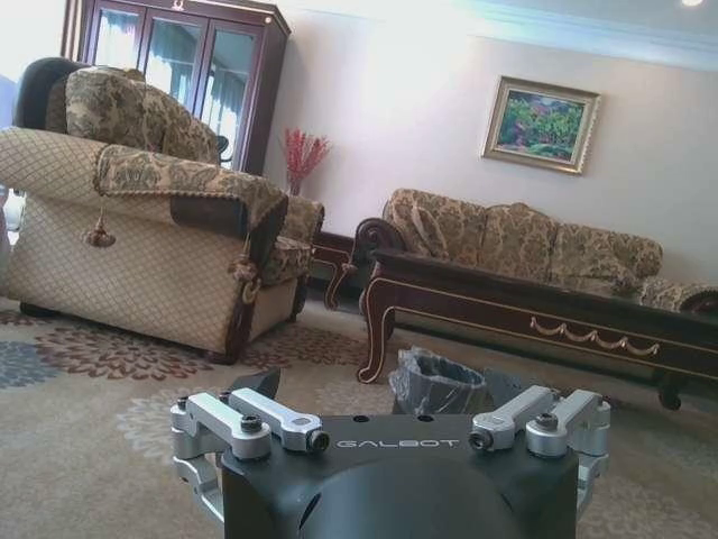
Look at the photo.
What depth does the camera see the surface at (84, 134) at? 1.53 metres.
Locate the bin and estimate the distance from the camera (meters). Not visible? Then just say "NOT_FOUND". (436, 383), 1.04 metres
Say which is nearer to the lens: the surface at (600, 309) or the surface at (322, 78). The surface at (600, 309).
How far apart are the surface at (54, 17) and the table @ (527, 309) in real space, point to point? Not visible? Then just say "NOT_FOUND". 3.99 metres.
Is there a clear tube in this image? No.
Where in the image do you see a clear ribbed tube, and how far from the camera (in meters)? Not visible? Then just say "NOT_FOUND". NOT_FOUND
